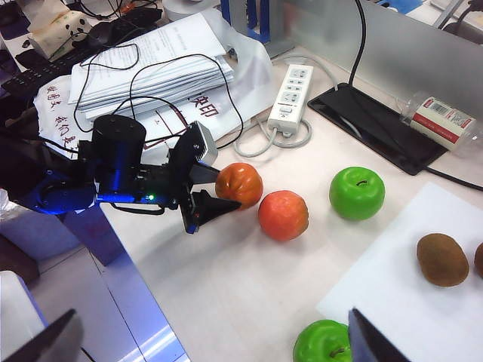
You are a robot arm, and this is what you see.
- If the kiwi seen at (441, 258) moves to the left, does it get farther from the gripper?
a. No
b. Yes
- a
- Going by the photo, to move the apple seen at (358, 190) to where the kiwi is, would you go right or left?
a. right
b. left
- a
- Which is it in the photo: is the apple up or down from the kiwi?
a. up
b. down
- a
